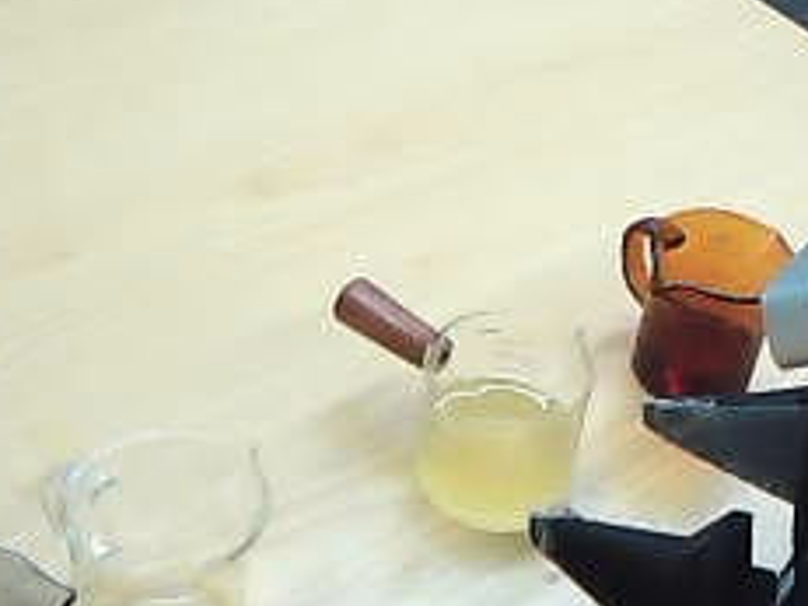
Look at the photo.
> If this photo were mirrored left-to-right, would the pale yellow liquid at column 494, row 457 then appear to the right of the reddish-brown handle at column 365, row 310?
no
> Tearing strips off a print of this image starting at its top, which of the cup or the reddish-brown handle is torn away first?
the reddish-brown handle
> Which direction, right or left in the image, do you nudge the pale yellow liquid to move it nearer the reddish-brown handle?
left
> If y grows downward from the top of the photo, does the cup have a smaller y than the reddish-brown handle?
no
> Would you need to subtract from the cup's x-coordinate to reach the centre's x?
no
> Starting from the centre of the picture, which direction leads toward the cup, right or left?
left
